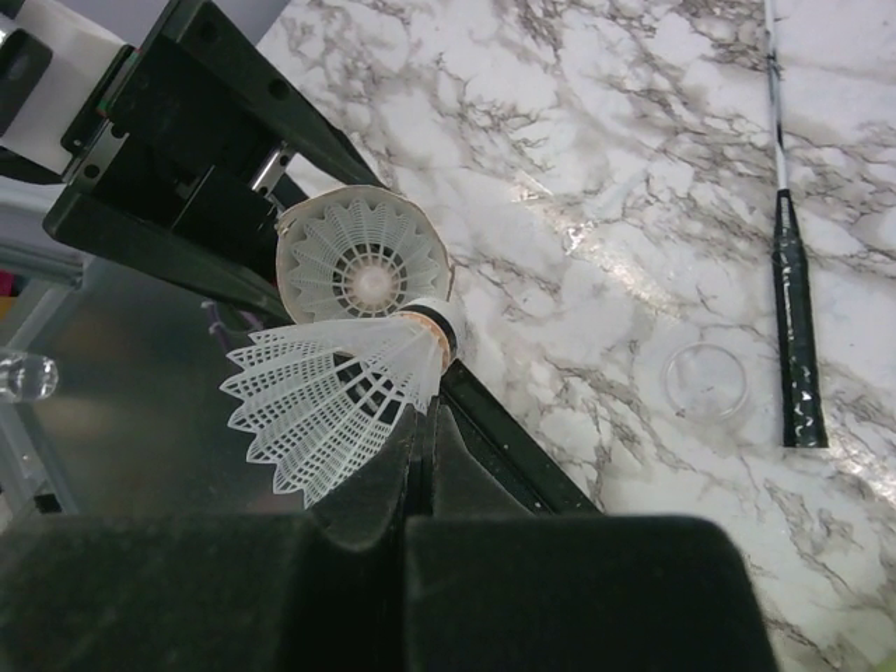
[request] Would you be wrong to say the black handle is in neither the centre nor the left of the picture?
[reply] no
[request] If you cut out the black handle and the shuttlecock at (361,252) and pasted them in a row keeping their left-to-right order, which would be leftmost, the black handle or the shuttlecock?
[reply] the shuttlecock
[request] With focus locked on the shuttlecock, does the black handle sit behind the focus or in front of the focus?
[reply] behind the focus
[request] Trimming the image upward from its lower edge, which of the black handle or the shuttlecock is the first to be trimmed off?
[reply] the black handle
